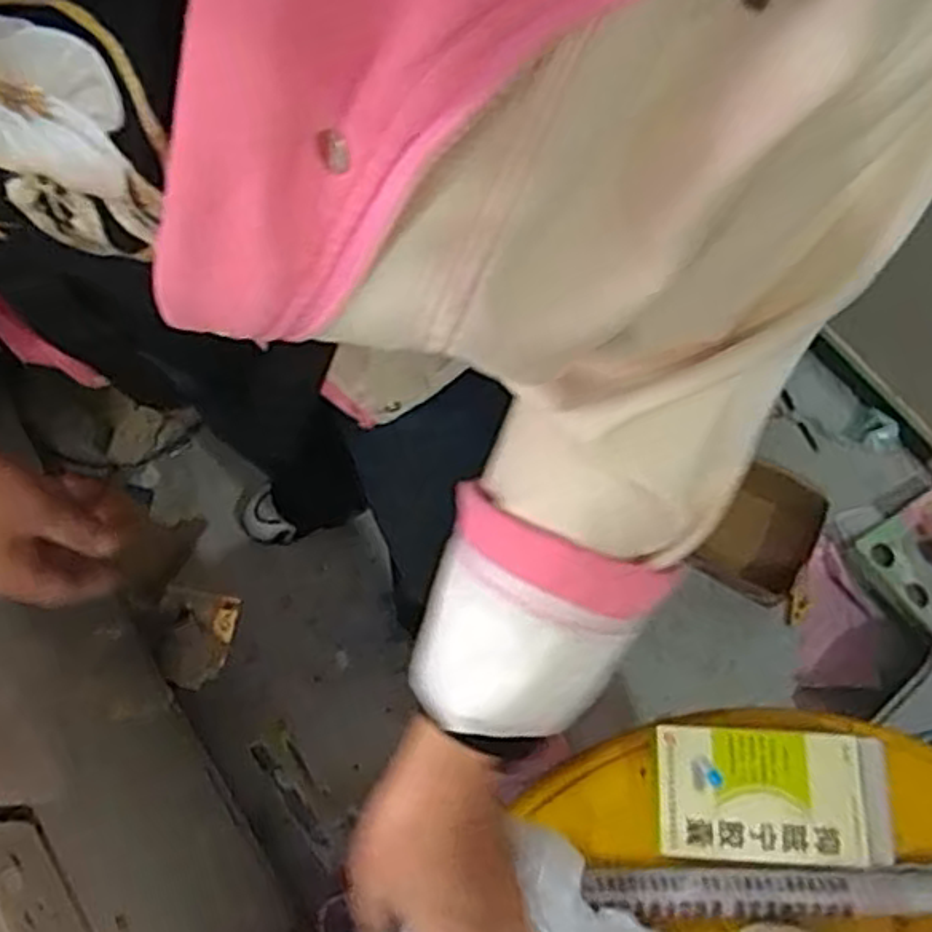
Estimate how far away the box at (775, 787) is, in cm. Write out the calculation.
Edge pixels: (657, 792), (889, 801)
Physical size: about 16.5 cm
Size in the image = sqrt((889 - 657)^2 + (801 - 792)^2) = 232 px
Focal length: about 900 px
Depth = focal length * physical size / size in the image = 900 * 16.5 / 232 = 64.0 cm
